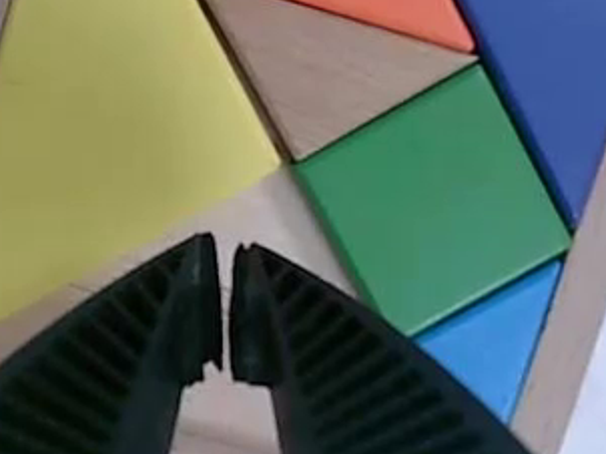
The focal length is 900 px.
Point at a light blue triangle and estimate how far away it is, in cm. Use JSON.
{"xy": [498, 342], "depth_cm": 15.7}
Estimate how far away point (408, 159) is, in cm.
15.4
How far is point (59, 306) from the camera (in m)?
0.157
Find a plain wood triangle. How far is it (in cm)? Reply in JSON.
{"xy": [320, 79], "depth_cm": 15.3}
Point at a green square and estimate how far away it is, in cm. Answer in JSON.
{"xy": [428, 197], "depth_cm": 15.4}
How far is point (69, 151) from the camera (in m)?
0.155
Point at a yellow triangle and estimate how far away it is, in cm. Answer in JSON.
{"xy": [89, 111], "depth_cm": 15.4}
